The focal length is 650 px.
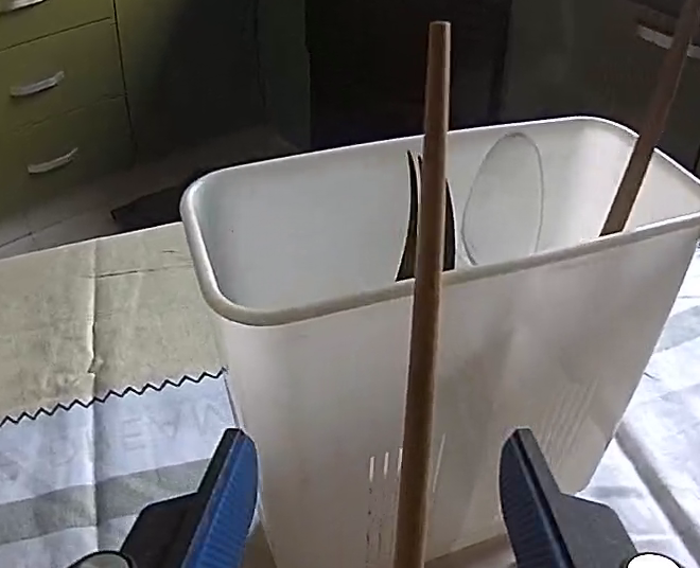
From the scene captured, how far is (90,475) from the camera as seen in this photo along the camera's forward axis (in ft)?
0.920

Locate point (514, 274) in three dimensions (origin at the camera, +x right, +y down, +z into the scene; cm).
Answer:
(3.8, -0.2, 14.7)

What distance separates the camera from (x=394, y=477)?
0.191m

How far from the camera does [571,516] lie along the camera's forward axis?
3.58 inches

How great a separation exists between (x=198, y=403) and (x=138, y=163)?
5.309ft

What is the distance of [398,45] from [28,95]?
36.47 inches

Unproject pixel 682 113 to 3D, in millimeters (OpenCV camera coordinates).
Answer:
(497, -257, 866)

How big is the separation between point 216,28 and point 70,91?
0.441 meters

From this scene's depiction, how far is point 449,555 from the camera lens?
253 millimetres

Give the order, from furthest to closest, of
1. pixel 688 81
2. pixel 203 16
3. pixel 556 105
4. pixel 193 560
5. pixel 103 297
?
pixel 203 16 > pixel 556 105 > pixel 688 81 > pixel 103 297 > pixel 193 560

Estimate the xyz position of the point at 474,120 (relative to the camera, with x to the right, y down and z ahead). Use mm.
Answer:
(240, -318, 1222)

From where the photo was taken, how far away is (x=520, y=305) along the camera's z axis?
0.156 meters

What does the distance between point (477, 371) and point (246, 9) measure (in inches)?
69.67

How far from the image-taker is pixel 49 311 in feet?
1.210

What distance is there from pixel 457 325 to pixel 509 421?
0.056 metres

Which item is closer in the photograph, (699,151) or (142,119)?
(699,151)

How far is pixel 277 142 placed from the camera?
6.365 feet

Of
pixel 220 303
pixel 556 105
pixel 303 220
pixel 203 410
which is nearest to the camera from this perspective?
pixel 220 303

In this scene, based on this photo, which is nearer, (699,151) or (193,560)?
(193,560)

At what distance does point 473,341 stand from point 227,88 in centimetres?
181.7

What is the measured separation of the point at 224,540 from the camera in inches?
3.84

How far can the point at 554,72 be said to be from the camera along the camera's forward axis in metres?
1.032

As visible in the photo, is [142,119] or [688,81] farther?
[142,119]
